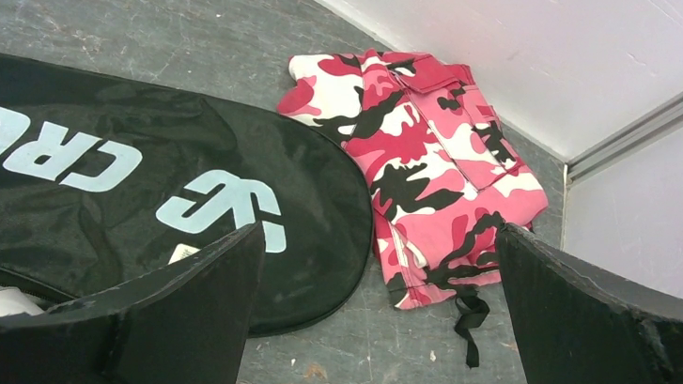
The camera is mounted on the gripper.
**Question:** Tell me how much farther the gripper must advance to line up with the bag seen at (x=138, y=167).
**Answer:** About 15.2 centimetres

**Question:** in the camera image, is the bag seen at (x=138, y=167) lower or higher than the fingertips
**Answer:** Higher

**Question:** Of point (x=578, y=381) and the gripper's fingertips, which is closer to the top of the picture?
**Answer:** The gripper's fingertips

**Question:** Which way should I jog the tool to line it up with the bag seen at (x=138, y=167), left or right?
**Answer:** Left

